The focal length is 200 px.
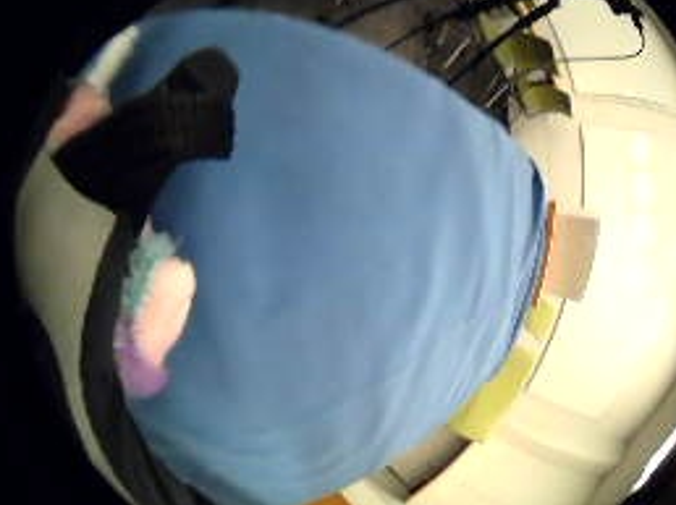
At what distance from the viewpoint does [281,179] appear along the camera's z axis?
6.4 centimetres

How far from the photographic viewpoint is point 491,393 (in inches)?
22.40

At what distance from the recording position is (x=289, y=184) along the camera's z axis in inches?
2.56

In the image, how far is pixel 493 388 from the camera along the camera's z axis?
1.872ft

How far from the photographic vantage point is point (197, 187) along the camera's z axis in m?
0.051
